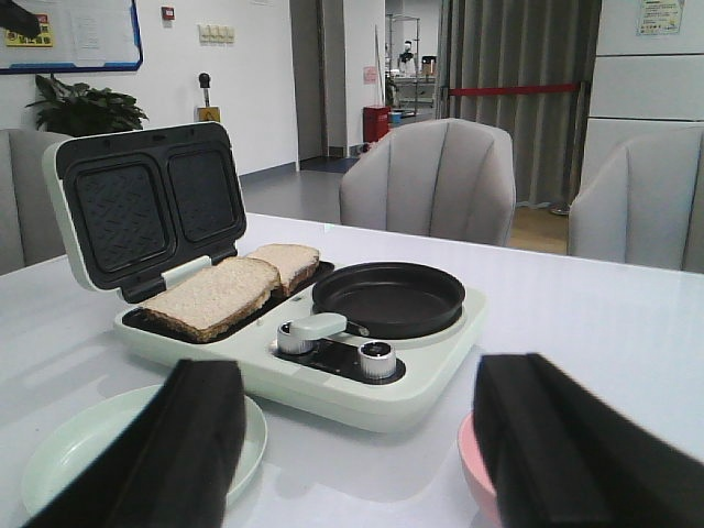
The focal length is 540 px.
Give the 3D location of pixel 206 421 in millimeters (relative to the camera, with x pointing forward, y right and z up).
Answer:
(90, -24, -28)

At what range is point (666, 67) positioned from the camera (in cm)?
279.8

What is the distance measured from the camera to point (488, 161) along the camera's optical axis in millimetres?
1352

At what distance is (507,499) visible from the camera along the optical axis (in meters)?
0.09

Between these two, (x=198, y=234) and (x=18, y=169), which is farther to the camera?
(x=18, y=169)

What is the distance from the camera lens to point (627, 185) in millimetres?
1218

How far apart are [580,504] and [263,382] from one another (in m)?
0.43

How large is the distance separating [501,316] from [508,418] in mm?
624

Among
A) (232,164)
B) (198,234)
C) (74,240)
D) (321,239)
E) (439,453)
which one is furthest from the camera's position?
(321,239)

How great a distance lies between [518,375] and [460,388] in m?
0.46

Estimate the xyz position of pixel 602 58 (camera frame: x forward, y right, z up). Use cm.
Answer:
(295.4, 136.9, 104.1)

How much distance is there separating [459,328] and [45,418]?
1.329 ft

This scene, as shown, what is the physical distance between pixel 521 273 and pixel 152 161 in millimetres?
546

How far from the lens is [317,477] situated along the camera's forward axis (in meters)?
0.43

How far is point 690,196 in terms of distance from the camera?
119.6cm

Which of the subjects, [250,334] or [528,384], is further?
[250,334]

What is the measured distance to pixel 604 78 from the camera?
2.98m

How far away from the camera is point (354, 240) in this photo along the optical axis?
1.00 metres

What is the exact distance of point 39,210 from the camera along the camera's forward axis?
4.856ft

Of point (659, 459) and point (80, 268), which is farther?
point (80, 268)

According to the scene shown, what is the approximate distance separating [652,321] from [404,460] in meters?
0.41

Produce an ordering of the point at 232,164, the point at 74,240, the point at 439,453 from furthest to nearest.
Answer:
the point at 232,164 → the point at 74,240 → the point at 439,453

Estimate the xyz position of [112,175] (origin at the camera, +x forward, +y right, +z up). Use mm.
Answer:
(599, -260, 83)
